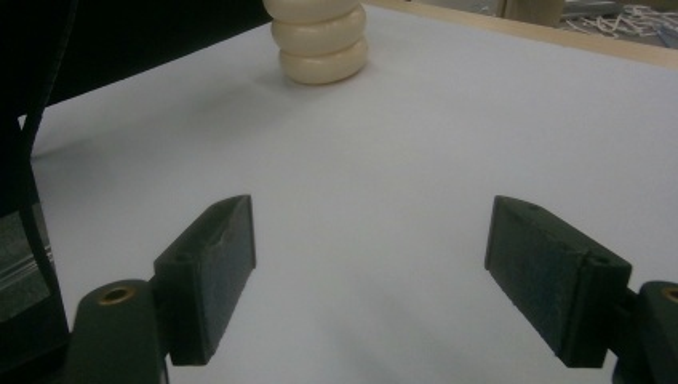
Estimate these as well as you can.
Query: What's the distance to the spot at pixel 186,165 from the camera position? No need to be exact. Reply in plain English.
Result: About 307 mm from the camera.
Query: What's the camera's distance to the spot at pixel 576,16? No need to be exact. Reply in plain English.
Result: Roughly 1949 mm from the viewpoint.
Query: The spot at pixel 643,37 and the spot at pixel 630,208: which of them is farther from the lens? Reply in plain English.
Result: The spot at pixel 643,37, I'd say.
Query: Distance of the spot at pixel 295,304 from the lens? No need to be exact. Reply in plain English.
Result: About 199 mm from the camera.
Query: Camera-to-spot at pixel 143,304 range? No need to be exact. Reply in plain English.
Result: 62 mm, roughly.
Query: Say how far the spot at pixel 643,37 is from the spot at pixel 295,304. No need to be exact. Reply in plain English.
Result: About 2312 mm.
